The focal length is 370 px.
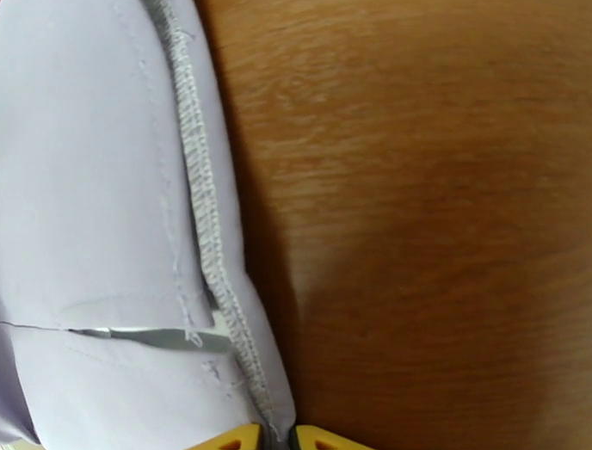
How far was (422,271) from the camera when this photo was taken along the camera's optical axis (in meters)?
0.066

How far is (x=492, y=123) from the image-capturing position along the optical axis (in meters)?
0.056

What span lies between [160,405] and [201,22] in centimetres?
11.2

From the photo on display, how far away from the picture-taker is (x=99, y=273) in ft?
0.321

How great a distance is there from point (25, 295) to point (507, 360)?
0.189m

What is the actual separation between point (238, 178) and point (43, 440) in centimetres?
27.1

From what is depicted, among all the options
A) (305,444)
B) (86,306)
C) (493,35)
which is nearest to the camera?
(493,35)

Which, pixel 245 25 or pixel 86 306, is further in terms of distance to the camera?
pixel 86 306

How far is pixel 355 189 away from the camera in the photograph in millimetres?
69

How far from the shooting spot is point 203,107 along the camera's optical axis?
74 millimetres

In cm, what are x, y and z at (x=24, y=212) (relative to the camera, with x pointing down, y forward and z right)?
(-0.7, 11.7, -11.2)

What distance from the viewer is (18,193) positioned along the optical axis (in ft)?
0.385

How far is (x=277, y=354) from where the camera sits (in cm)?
8.1

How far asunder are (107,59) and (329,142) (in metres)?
0.067

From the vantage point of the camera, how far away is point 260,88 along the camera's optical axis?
7.3cm

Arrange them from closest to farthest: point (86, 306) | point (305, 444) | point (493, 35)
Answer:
1. point (493, 35)
2. point (305, 444)
3. point (86, 306)

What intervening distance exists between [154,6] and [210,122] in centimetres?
3.7

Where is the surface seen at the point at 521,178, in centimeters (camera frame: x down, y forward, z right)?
(-0.9, 5.5, 4.1)

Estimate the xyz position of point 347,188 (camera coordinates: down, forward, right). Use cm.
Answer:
(-0.7, 6.9, 1.0)

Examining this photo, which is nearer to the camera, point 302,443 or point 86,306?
point 302,443

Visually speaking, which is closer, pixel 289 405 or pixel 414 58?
pixel 414 58

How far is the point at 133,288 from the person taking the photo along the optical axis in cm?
9.2

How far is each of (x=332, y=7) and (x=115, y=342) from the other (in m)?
0.112
